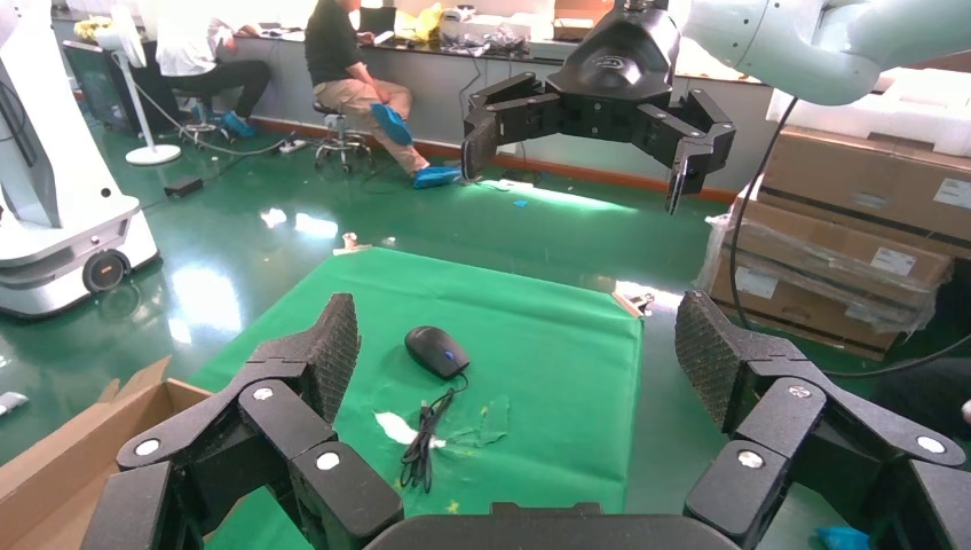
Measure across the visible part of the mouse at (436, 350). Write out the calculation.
Actual span ≈ 6.2 cm
Edge pixels: (422, 367), (449, 336)
Span in pixels = √((449 − 422)² + (367 − 336)²) = 41 px
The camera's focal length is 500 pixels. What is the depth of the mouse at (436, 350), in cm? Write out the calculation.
Distance = focal length × actual span / span in pixels = 500 × 6.2 / 41 = 75.6 cm
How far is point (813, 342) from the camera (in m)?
1.959
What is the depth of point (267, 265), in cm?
229.4
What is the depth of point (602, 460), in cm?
61.4
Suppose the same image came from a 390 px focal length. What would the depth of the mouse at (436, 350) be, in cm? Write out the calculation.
Distance = focal length × actual span / span in pixels = 390 × 6.2 / 41 = 59.0 cm
